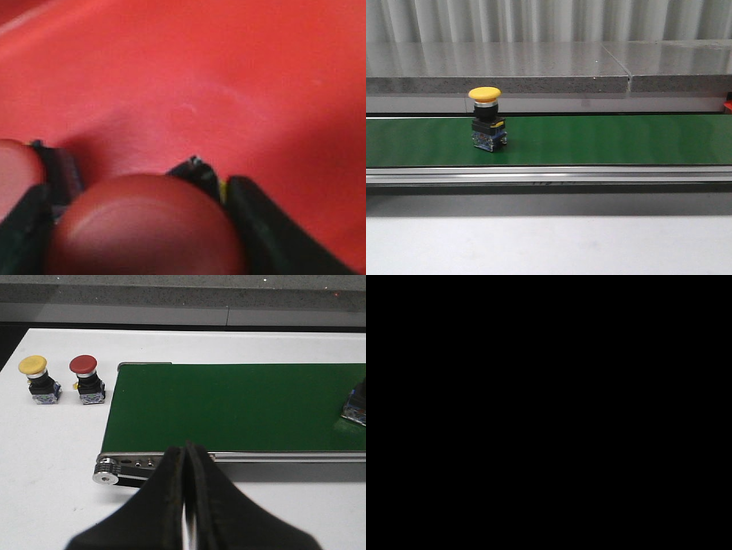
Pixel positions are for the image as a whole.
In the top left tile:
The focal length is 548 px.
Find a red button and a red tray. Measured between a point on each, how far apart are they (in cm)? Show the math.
Red button: pixel (146, 272), depth ≈ 8.8 cm
Red tray: pixel (262, 8), depth ≈ 31.9 cm
Gap across the image ≈ 9.8 cm
Depth gap = 31.9 − 8.8 = 23.1 cm
Straight-line distance = √(gap across the image² + depth gap²) = √(9.8² + 23.1²) = 25.1 cm
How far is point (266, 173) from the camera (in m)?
0.292
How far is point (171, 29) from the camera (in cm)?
32.9
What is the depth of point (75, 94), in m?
0.329
